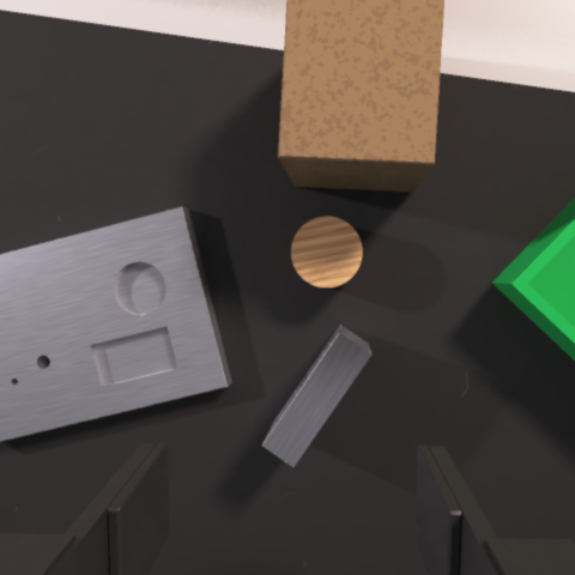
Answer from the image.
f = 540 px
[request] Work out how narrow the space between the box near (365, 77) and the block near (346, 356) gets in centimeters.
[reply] 8cm
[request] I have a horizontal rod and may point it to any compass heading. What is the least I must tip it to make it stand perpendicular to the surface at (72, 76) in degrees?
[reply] 90°
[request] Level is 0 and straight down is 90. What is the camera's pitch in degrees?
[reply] 83°
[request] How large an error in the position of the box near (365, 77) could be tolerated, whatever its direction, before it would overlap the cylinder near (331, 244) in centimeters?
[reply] 2cm
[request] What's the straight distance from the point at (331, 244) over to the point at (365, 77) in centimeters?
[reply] 9cm
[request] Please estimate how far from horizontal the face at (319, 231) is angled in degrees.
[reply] 0°
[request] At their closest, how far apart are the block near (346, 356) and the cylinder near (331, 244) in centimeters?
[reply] 2cm
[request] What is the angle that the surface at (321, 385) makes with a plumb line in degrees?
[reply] 90°
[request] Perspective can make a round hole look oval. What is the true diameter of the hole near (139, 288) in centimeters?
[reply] 3cm
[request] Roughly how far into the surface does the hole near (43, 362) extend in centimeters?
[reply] 1cm
